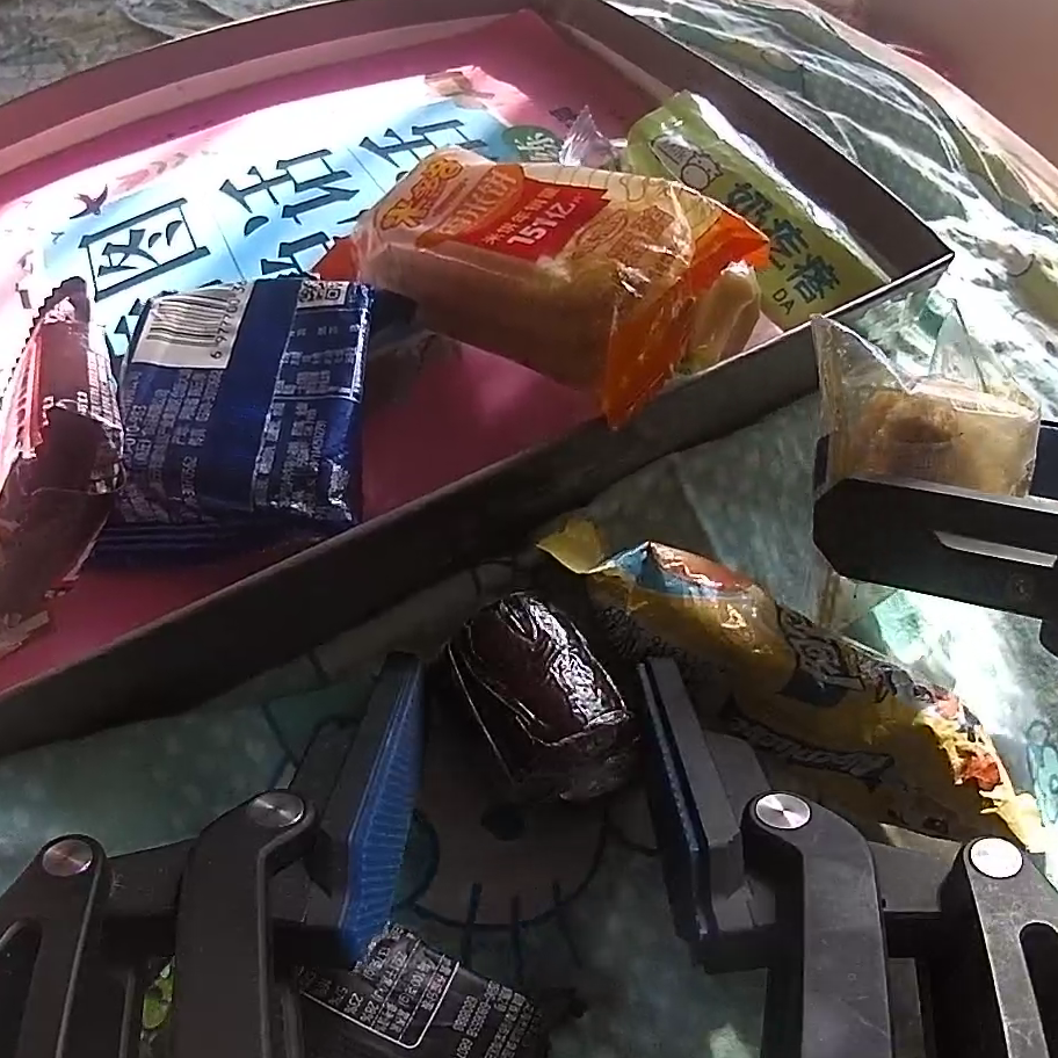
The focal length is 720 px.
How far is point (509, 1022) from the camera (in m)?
0.088
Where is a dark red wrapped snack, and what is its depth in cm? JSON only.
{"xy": [542, 729], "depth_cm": 10.5}
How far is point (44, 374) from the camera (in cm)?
11.4
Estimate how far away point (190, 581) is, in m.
0.130
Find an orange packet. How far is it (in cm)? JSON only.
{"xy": [577, 253], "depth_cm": 13.1}
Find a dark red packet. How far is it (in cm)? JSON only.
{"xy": [55, 450], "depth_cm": 9.8}
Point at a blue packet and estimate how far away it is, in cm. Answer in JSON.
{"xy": [252, 415], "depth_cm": 12.7}
